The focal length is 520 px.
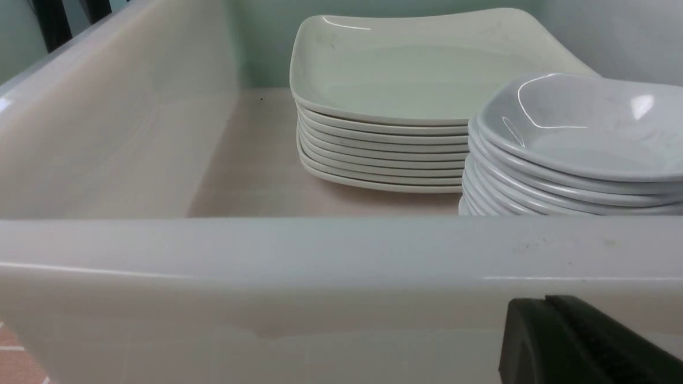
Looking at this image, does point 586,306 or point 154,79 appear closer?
point 586,306

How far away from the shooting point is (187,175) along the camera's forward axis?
428 millimetres

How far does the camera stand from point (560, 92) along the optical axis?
13.29 inches

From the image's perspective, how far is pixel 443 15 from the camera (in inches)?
22.24

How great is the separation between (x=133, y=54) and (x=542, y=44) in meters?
0.358

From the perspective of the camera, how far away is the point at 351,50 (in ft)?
1.741

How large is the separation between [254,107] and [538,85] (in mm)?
327

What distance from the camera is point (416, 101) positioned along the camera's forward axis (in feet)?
1.490

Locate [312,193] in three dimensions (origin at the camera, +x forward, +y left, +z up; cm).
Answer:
(43.0, 2.4, -0.1)

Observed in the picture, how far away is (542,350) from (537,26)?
0.489 metres

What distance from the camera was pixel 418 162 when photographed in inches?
14.87

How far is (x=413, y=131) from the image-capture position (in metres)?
0.362

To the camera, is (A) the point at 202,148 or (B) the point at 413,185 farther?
(A) the point at 202,148

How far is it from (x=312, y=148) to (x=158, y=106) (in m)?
0.115

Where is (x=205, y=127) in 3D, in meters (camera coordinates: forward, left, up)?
(0.482, 0.124, 0.059)

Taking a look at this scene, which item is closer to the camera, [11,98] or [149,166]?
[11,98]

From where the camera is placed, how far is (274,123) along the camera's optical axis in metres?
0.544
